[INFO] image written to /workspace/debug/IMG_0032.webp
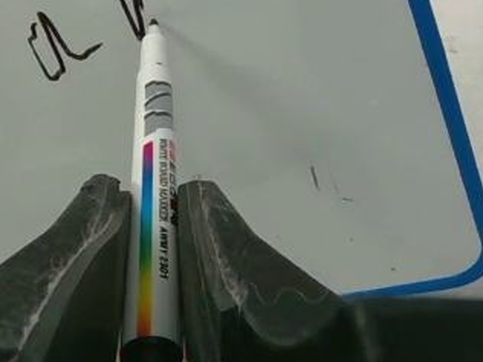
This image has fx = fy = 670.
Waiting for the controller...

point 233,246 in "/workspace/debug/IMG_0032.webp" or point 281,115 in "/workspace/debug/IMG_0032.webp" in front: Point 233,246 in "/workspace/debug/IMG_0032.webp".
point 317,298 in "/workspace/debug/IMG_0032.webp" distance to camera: 8 centimeters.
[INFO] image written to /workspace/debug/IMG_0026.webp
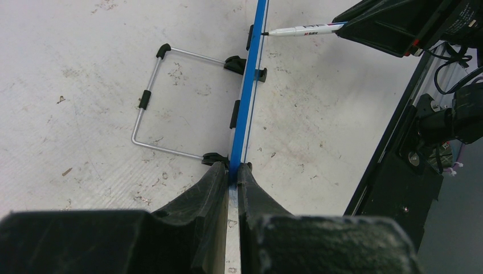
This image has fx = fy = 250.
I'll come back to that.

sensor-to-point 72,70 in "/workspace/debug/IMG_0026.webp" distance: 32 centimeters.
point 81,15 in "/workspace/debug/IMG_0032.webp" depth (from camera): 22 centimeters.
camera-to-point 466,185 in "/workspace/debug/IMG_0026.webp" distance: 52 centimeters.
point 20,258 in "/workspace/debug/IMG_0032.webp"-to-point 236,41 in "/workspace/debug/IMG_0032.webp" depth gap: 13 centimeters.
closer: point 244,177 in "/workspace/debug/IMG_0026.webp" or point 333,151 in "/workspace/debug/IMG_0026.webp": Point 244,177 in "/workspace/debug/IMG_0026.webp".
